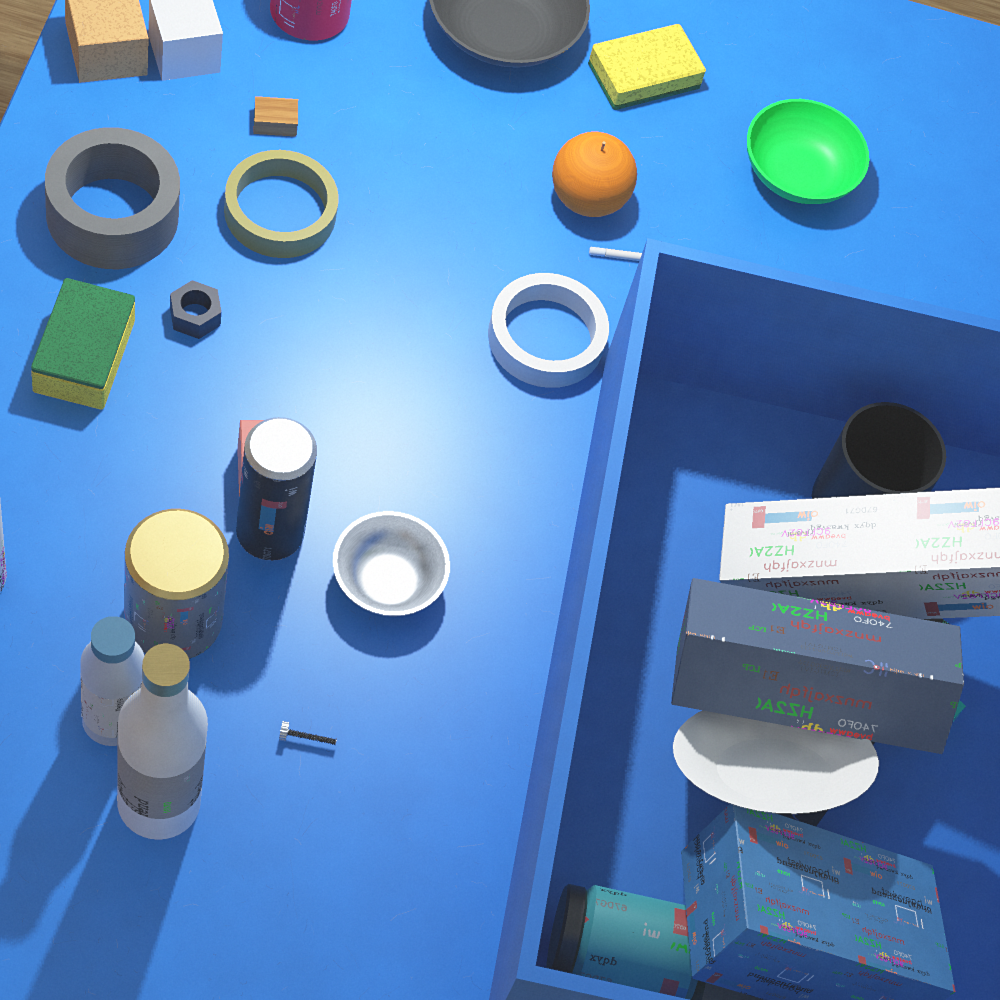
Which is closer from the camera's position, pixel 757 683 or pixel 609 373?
pixel 757 683

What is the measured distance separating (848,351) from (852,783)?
0.393 m

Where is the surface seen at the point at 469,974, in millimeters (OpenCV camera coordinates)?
(-22, 338, 1641)

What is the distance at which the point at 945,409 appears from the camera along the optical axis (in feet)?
6.164

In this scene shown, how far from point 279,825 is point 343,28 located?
751 millimetres

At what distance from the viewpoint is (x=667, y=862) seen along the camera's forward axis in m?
1.702

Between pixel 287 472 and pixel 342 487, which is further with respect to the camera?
pixel 342 487

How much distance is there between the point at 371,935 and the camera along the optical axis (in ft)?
5.394

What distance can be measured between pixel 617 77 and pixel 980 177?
0.342m

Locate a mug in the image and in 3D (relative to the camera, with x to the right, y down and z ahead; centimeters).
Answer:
(883, 454), at (31.4, -3.7, 188.3)

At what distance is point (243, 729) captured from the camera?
5.601 ft

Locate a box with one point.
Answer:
(107, 39)

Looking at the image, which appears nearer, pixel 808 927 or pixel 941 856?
pixel 808 927

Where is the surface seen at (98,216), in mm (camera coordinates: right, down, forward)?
(-323, -228, 1855)

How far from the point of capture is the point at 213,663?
173.0 centimetres

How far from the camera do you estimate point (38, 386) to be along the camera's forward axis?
1810 millimetres

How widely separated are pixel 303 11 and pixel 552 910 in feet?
2.691

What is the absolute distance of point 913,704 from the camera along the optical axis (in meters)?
1.621

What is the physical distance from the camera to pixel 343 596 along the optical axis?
1.773 metres
